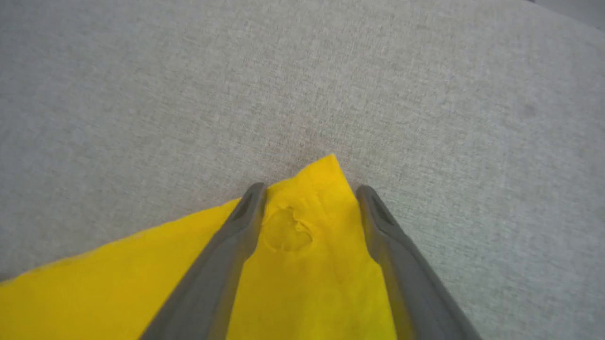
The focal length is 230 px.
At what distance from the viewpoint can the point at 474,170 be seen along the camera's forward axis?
0.373ft

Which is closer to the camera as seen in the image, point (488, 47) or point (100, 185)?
point (100, 185)

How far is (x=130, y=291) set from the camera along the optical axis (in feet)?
0.328

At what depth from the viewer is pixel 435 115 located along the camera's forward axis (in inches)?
4.69

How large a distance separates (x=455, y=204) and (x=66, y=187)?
0.185 meters

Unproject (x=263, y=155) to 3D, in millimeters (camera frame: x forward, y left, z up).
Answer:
(111, 18, 7)

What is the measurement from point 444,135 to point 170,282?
147mm

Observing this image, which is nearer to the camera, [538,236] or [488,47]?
[538,236]

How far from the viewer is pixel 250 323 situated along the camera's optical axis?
0.101 m

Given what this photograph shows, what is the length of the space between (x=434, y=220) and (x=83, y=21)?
21.6 cm

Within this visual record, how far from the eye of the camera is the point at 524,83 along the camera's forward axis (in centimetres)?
12.7

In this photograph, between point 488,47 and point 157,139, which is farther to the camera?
point 488,47

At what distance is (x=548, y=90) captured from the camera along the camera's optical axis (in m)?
0.127

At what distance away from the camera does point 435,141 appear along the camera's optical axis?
116mm

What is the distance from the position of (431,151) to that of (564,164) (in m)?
0.074

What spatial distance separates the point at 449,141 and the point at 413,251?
72mm

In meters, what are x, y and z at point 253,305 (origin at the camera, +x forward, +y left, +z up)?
(0.103, 0.021, -0.060)

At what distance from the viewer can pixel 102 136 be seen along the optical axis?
0.366 ft

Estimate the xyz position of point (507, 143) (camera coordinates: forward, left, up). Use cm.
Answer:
(11.8, -10.6, 1.4)

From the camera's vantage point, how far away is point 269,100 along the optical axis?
0.117 meters

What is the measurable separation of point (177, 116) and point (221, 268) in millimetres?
82
